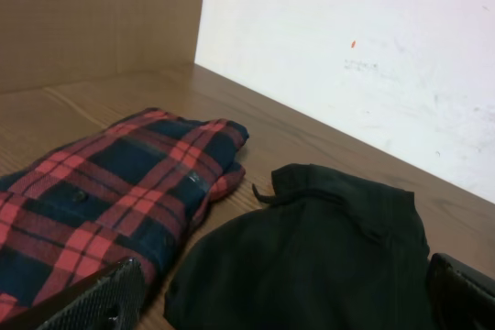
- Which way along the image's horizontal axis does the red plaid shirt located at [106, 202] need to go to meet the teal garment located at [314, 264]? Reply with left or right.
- right
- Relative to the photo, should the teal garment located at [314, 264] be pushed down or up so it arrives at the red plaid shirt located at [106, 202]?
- up
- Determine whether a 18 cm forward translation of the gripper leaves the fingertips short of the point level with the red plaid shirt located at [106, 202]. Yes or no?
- no
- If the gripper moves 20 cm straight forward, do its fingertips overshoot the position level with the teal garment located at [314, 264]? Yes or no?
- yes
